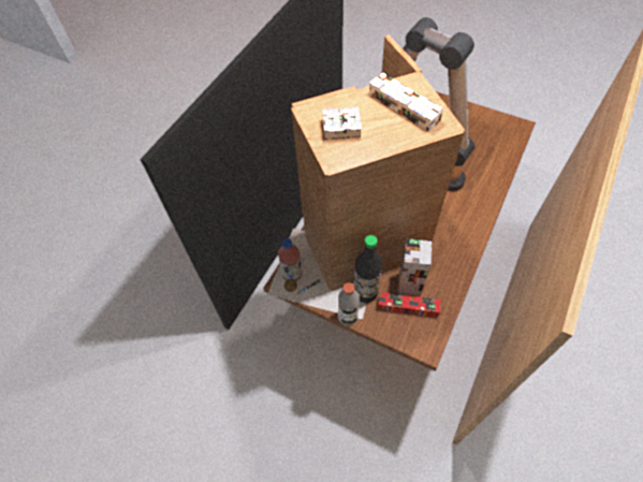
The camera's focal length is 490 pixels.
Give the depth of the bottle located at (290, 260) relative to the camera. [mm] No need to be exact.

1459 millimeters

closest to cam between the box located at (406, 102) and the spot at (131, 290)?

the box located at (406, 102)

Of the spot at (465, 61) and the spot at (564, 305), which one is farther from the camera?

the spot at (465, 61)

farther from camera: the spot at (259, 276) or the spot at (340, 165)?

the spot at (259, 276)

How far from the camera would you say the spot at (587, 253) is, in mm? No need to be exact.

1033 millimeters

What depth would a depth sensor at the camera report for the spot at (377, 93), in mm? No need to be exact.

1185 millimeters

